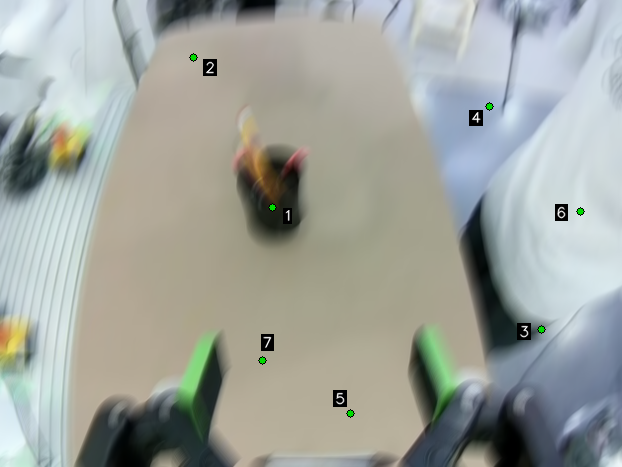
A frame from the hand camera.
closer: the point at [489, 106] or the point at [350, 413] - the point at [350, 413]
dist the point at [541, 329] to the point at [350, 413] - 48cm
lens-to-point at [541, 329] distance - 62cm
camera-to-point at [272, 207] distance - 46cm
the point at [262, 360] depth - 44cm
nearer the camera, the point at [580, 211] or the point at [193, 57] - the point at [580, 211]
